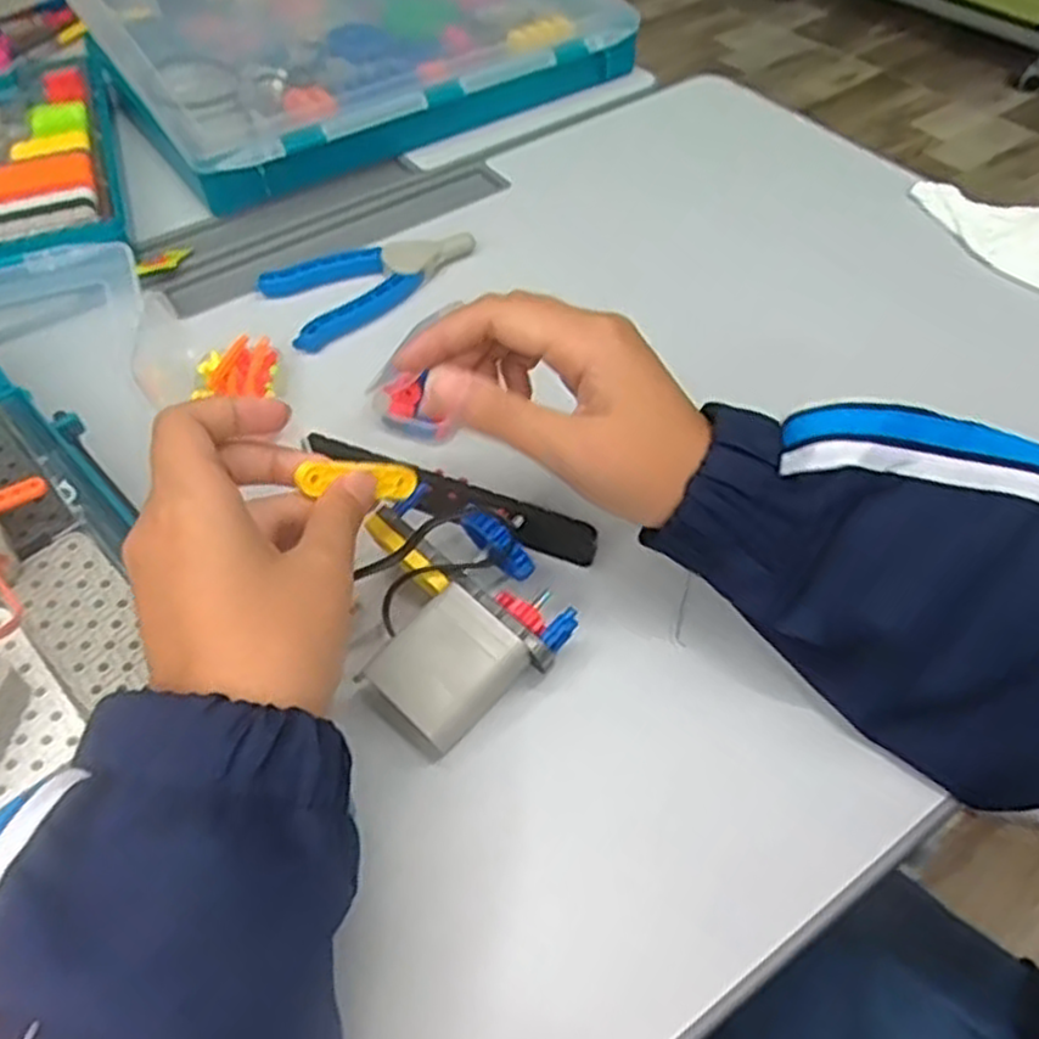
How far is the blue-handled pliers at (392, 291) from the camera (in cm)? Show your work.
Edge pixels: (263, 296), (473, 236)
Real size across the view ≈ 13.2 cm
Size in the image = √((473 − 263)² + (296 − 236)²) = 218 px
Focal length ≈ 880 px
Depth = focal length × real size / size in the image = 880 × 13.2 / 218 = 53.3 cm
